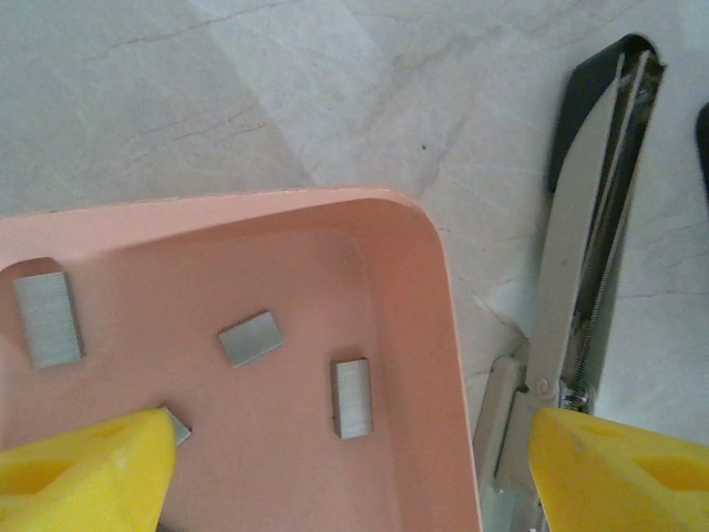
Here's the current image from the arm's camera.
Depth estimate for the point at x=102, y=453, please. 0.070 m
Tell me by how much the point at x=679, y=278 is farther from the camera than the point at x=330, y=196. 0.104 m
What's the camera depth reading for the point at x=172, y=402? 0.137 m
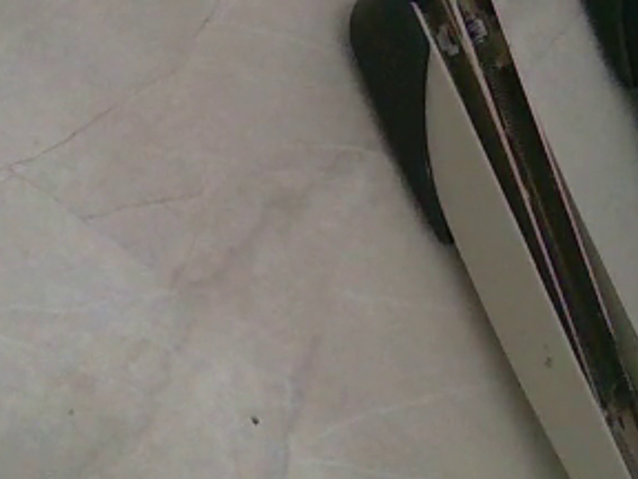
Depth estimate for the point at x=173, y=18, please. 0.188 m
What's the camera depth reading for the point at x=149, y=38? 0.184 m
